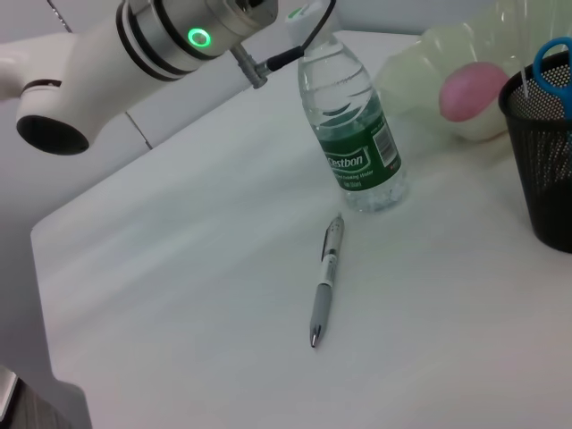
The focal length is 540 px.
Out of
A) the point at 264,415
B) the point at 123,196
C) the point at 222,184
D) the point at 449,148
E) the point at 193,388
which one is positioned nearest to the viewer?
the point at 264,415

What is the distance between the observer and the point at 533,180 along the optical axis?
33.5 cm

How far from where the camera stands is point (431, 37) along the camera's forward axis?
598 mm

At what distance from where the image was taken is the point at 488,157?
470mm

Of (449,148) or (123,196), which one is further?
(123,196)

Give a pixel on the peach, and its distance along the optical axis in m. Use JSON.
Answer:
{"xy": [468, 93], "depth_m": 0.465}

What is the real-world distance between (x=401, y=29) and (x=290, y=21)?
1.489 ft

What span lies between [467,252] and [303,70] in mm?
184

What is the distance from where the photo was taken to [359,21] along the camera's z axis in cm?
88.8

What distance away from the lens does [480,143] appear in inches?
19.32

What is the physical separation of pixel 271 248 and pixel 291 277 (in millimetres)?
56

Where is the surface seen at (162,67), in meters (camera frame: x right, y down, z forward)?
(-0.093, -0.106, 0.389)

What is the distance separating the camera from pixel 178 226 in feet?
2.029

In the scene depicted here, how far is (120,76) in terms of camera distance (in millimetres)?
401

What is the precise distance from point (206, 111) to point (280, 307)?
1.790 feet

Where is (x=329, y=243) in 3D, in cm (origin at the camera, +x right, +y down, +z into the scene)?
(3.1, 2.3, 45.5)

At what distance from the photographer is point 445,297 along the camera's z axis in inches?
14.44

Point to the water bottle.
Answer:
(352, 134)

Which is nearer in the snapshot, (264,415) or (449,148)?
(264,415)

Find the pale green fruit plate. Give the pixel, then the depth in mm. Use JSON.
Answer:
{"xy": [430, 63], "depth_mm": 585}
